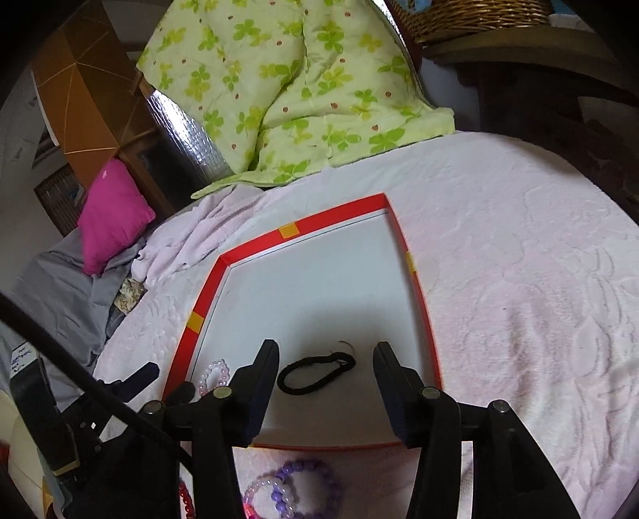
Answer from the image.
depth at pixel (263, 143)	72.6 cm
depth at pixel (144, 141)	69.7 cm
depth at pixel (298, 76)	59.7 cm
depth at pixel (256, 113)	64.3 cm
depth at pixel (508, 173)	26.8 cm
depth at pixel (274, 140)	69.6 cm
